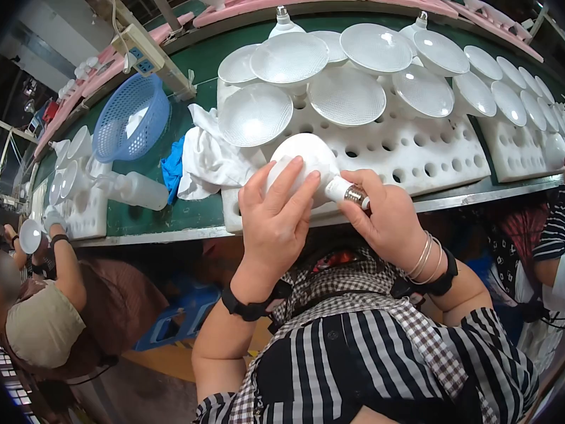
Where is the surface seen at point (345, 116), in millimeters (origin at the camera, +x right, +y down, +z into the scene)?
(88, -134, 275)

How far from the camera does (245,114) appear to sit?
0.999ft

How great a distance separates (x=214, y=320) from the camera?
0.915 ft

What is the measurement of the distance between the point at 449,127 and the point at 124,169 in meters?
0.80

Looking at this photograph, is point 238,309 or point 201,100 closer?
point 238,309

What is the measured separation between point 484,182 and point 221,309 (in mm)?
567

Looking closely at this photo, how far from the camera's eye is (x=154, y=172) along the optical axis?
452 mm

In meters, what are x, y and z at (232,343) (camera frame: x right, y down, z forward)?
(-0.074, 0.190, 0.268)

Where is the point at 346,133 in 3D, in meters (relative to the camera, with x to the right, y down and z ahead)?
(0.113, -0.140, 0.357)

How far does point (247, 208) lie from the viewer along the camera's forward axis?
0.25m

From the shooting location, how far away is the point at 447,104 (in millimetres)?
247

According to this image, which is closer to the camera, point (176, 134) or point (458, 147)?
point (458, 147)

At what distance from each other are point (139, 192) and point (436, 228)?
1.20 m

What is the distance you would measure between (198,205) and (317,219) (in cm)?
24.2

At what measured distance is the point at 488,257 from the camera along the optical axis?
52.4 cm

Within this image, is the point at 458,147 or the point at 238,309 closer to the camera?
the point at 238,309

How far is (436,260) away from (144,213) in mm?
578

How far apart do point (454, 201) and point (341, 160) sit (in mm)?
254

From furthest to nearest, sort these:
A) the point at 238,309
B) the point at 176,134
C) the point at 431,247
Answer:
the point at 176,134, the point at 238,309, the point at 431,247

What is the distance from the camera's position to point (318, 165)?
0.826 ft

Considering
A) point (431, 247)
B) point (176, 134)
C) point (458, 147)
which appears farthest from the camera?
point (176, 134)

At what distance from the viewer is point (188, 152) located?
35.8 cm

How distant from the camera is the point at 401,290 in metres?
0.27
